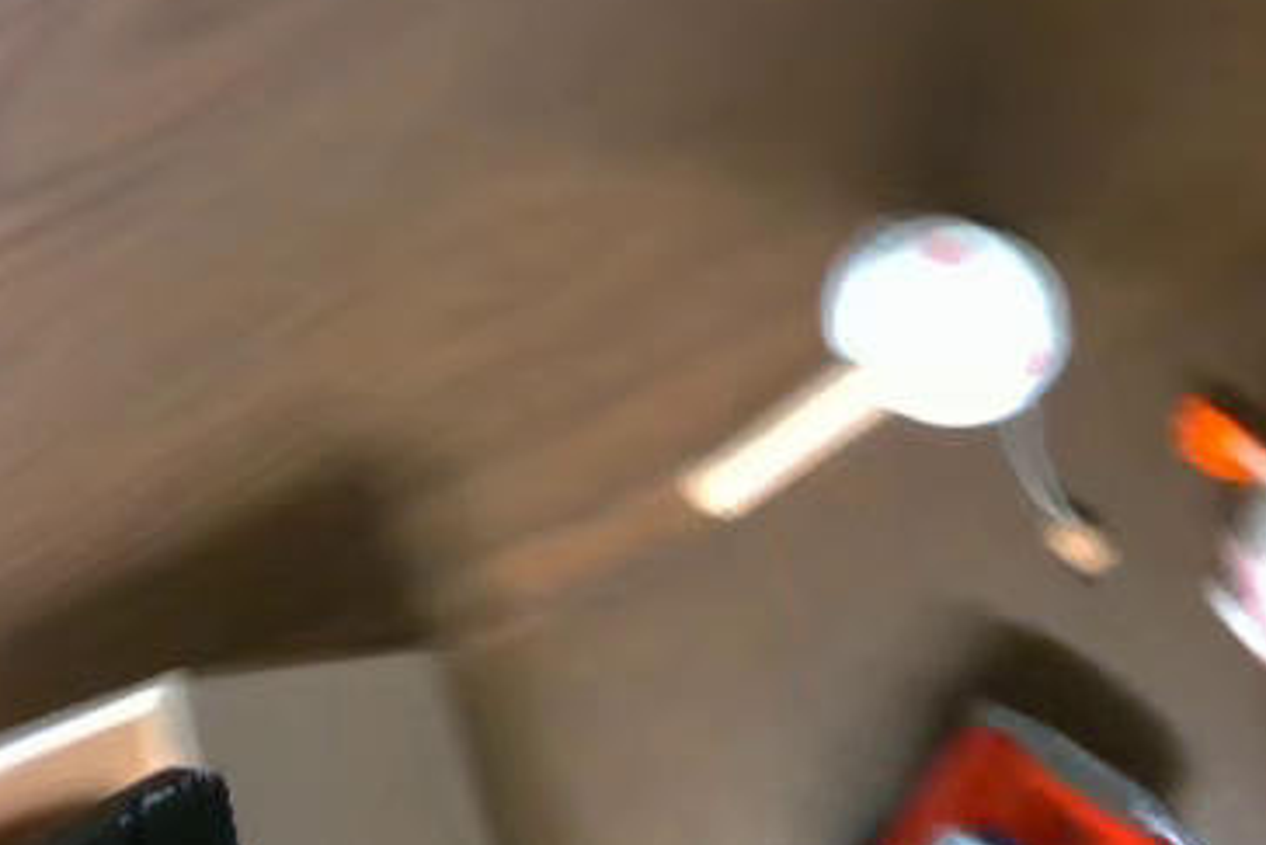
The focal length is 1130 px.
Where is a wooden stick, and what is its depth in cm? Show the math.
Position in the image: (829, 408)
Endpoints: (693, 505), (868, 385)
Span in pixels = √((868 − 693)² + (505 − 385)²) = 212 px
Physical span ≈ 5.6 cm
Depth = focal length × physical span ÷ span in pixels = 1130 × 5.6 ÷ 212 = 29.8 cm
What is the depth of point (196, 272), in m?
0.37
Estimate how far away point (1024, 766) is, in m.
0.24
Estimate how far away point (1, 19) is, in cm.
40.9
